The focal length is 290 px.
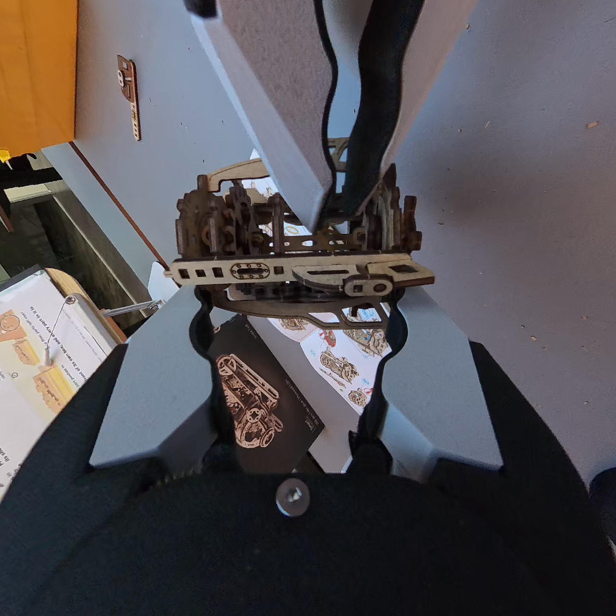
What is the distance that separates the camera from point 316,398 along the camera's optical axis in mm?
390

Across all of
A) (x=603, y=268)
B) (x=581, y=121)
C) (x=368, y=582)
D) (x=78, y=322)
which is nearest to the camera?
(x=368, y=582)

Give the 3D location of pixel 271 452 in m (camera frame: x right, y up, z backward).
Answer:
(-0.045, -0.174, -0.360)

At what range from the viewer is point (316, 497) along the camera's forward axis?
52 millimetres

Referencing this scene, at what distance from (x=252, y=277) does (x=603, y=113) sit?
0.510 feet

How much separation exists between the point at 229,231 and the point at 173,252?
387 mm

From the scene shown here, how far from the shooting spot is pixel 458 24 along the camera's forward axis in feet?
0.217

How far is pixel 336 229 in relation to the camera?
0.204m

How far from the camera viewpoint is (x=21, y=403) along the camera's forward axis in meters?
0.381

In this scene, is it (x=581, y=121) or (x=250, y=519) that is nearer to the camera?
(x=250, y=519)

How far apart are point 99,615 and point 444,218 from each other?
0.198 metres

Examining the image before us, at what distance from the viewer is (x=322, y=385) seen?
14.35 inches

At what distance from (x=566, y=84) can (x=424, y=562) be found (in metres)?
0.174

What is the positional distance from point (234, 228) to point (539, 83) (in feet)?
0.472

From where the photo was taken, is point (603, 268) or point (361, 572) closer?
point (361, 572)

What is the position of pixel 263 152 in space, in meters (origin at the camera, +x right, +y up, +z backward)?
(-0.012, 0.041, -0.074)

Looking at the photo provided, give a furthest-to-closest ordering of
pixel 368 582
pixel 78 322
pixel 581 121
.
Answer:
pixel 78 322, pixel 581 121, pixel 368 582

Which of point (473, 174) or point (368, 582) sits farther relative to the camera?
point (473, 174)

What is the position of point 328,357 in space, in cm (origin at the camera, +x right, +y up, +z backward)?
(2.1, -5.1, -31.0)

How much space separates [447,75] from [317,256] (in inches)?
4.90

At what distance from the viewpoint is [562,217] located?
5.56 inches

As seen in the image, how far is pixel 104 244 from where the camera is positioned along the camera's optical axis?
11.463 feet

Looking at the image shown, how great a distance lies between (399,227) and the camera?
0.326 feet
